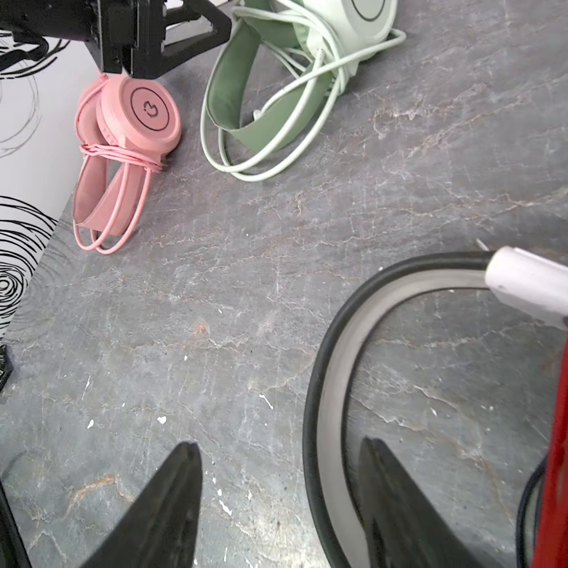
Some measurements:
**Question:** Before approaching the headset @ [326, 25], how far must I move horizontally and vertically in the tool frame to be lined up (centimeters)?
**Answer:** 4.0 centimeters to the right, 12.0 centimeters up.

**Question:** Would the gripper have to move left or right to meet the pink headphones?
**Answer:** Left.

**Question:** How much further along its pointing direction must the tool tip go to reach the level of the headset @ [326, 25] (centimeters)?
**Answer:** Roughly 23.3 centimeters.

